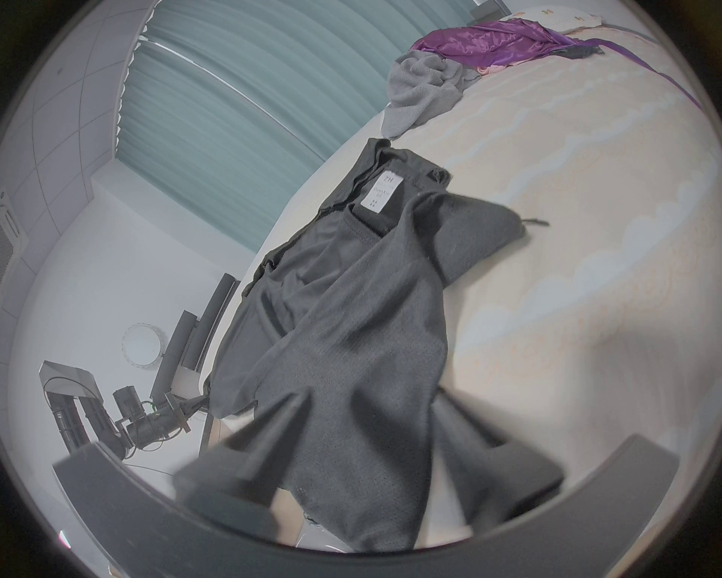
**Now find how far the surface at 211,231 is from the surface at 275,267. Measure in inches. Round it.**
95

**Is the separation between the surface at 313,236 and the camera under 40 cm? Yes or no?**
yes

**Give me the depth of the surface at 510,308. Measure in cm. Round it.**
7

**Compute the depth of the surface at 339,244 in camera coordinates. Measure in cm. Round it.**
17

